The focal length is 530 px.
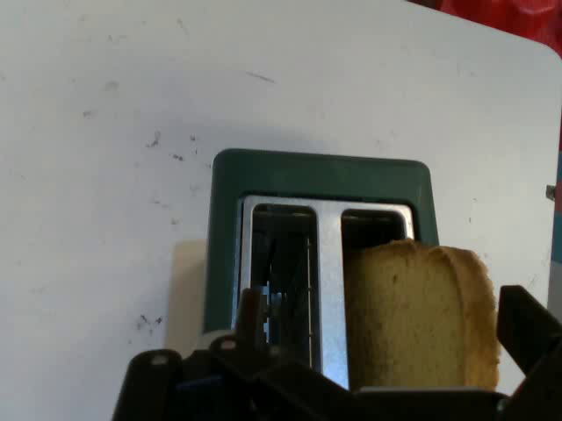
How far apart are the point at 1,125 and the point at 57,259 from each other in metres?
0.143

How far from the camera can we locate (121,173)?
18.49 inches

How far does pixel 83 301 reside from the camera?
416 mm

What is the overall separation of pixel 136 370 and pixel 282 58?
47.3 centimetres

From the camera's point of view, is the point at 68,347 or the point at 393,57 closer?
the point at 68,347

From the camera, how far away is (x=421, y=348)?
0.231 metres

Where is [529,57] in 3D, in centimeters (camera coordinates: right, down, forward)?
(27.0, -16.6, 58.3)

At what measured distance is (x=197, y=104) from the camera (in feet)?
1.677

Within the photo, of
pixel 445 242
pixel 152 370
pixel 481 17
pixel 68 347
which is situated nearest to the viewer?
pixel 152 370

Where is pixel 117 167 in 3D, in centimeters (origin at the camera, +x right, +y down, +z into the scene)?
(-14.5, -3.7, 47.2)

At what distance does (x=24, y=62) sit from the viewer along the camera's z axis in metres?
0.512

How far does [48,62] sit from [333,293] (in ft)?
1.297

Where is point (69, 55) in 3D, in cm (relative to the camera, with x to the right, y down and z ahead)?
(-20.6, -15.0, 52.2)

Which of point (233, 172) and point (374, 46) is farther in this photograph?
point (374, 46)

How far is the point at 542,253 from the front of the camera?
1.564 ft

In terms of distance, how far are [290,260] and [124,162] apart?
213 millimetres

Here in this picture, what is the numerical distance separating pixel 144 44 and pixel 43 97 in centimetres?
11.1

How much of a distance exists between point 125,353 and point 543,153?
0.428 metres

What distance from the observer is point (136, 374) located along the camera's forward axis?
116 mm

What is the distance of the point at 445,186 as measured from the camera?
1.634ft

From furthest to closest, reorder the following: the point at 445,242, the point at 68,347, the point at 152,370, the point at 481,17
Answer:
the point at 481,17
the point at 445,242
the point at 68,347
the point at 152,370

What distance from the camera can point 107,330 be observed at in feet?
1.338

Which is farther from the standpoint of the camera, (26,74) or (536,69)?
(536,69)
